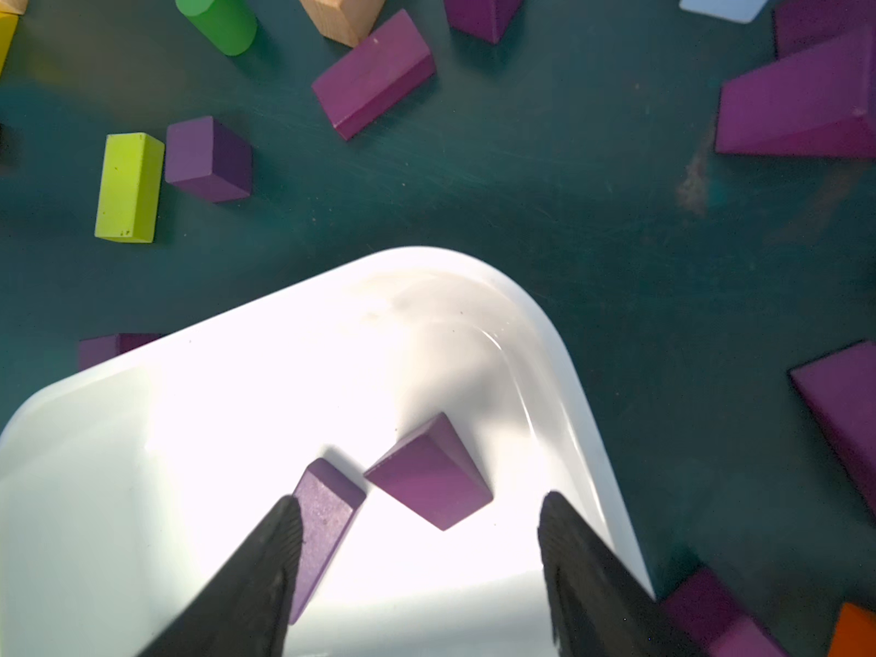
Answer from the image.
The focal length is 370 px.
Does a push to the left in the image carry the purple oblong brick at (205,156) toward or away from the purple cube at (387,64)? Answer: away from
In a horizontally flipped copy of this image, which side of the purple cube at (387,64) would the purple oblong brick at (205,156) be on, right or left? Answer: right
